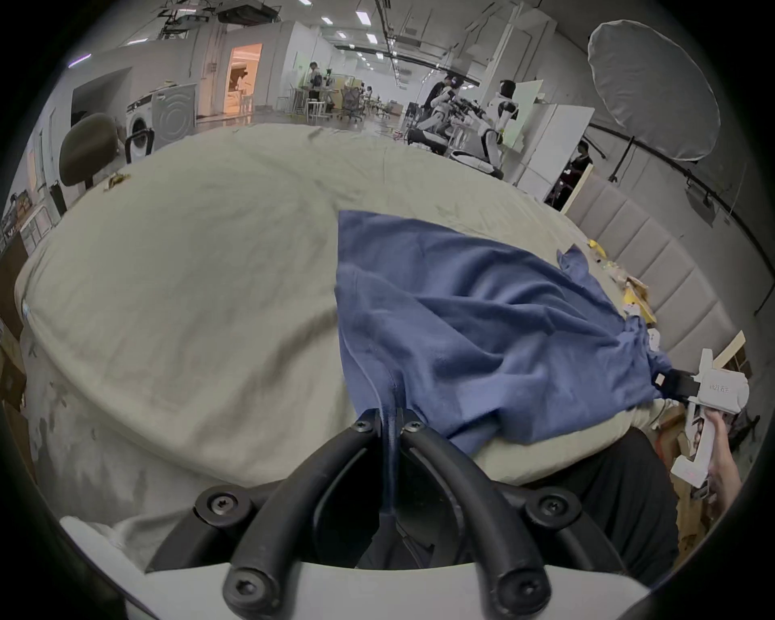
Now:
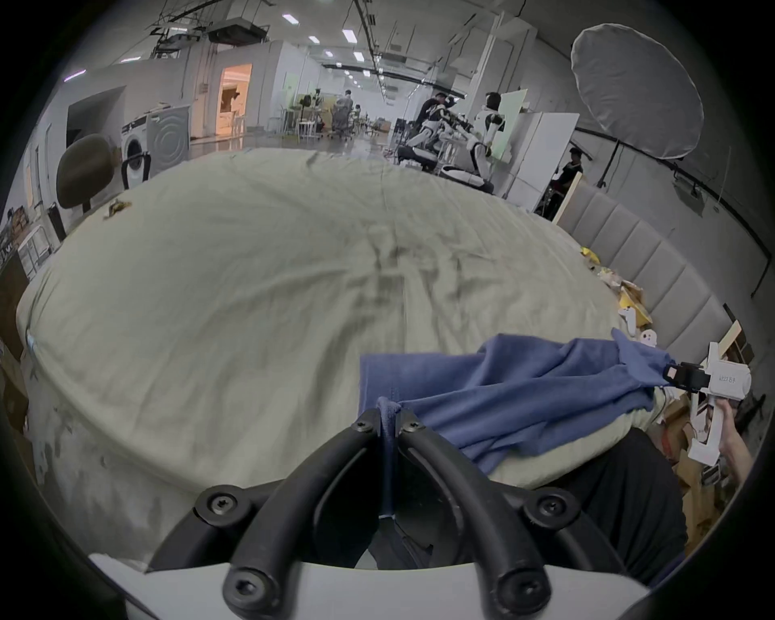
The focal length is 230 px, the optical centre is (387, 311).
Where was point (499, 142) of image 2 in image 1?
[511, 130]
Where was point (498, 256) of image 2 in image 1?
[500, 236]
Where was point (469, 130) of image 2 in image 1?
[481, 116]
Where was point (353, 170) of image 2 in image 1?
[357, 145]
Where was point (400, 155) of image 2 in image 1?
[410, 138]
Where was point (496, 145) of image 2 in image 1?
[508, 133]
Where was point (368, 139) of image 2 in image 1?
[378, 121]
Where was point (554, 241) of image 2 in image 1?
[561, 229]
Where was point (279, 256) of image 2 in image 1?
[268, 221]
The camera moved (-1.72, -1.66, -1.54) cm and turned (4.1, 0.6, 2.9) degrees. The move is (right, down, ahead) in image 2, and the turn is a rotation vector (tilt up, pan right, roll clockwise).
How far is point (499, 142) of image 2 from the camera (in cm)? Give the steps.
Same point in image 1: (511, 130)
Lens distortion: too large to triangulate
Depth ≈ 282.1 cm
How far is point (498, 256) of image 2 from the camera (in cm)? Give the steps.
Same point in image 1: (500, 236)
Lens distortion: too large to triangulate
Depth ≈ 43.3 cm
